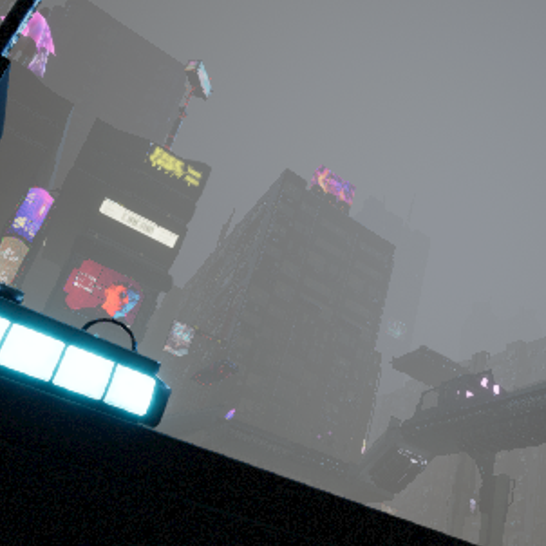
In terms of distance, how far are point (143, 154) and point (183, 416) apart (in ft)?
102

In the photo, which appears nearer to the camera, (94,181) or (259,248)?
(94,181)

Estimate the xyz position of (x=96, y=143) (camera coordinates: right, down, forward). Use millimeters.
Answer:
(-17186, -11971, 65494)

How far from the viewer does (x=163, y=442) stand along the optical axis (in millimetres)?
3518

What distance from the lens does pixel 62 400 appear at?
3385 millimetres

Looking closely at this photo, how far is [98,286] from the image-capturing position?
5702cm

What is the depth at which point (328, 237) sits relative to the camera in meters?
74.9

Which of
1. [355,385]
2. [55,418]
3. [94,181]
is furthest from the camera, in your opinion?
[355,385]

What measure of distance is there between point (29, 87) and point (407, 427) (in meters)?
48.5

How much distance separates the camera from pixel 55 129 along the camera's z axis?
6356 cm

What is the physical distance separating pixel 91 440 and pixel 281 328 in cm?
6352

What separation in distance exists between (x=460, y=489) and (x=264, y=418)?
23.2 metres

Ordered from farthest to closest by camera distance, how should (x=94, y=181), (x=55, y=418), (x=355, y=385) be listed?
(x=355, y=385) > (x=94, y=181) > (x=55, y=418)

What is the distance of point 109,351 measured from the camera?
3620 mm

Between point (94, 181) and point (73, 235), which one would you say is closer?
point (94, 181)

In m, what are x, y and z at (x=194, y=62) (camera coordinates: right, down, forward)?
(-8.26, -22.83, 74.45)

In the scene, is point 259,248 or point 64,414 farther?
point 259,248

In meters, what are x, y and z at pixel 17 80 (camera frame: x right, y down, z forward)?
(-23.55, -17.02, 63.90)

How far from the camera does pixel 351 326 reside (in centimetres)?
6888

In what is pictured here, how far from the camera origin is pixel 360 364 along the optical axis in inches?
2736

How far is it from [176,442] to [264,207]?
72.2 m

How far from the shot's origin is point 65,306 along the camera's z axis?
54931 millimetres

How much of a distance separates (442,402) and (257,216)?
3999 cm
